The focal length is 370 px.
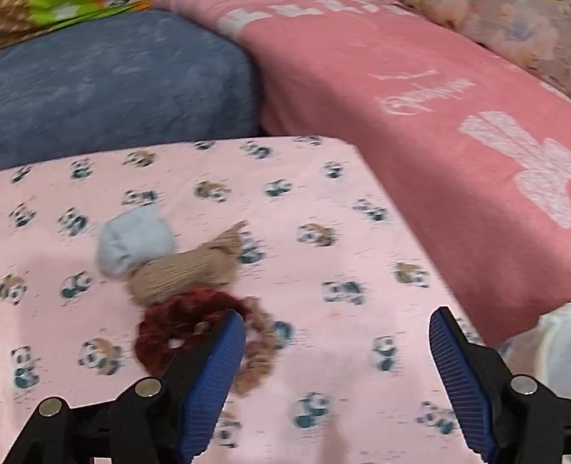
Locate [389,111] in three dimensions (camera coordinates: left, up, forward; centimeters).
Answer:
(-13.9, 16.5, 46.3)

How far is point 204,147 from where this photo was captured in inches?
16.23

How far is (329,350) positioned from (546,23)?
975 millimetres

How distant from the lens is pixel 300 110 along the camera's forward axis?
0.583 m

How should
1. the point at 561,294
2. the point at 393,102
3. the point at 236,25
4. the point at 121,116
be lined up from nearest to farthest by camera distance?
1. the point at 561,294
2. the point at 393,102
3. the point at 121,116
4. the point at 236,25

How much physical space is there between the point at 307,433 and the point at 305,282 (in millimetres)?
130

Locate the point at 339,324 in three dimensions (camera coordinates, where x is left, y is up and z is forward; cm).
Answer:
(-4.3, -7.6, 29.2)

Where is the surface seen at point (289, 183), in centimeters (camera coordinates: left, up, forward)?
(-0.4, 5.3, 39.4)

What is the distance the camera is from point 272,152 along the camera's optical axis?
16.75 inches

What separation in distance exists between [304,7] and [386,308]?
0.695 meters

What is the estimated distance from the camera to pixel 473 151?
42.1cm

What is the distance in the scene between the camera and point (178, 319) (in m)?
0.245

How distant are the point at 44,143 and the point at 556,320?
0.674m

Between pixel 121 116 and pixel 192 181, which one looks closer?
pixel 192 181

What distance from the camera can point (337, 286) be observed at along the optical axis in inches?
12.41

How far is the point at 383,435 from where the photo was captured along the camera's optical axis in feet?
0.764

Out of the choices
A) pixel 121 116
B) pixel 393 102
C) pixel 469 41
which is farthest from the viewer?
pixel 469 41

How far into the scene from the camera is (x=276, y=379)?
0.254 metres

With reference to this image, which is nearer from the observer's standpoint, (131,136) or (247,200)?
(247,200)

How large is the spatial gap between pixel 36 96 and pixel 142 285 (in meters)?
0.431

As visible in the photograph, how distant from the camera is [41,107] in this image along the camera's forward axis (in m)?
0.433

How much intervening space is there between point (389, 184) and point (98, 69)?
1.725 ft

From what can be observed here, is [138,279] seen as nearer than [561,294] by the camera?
Yes
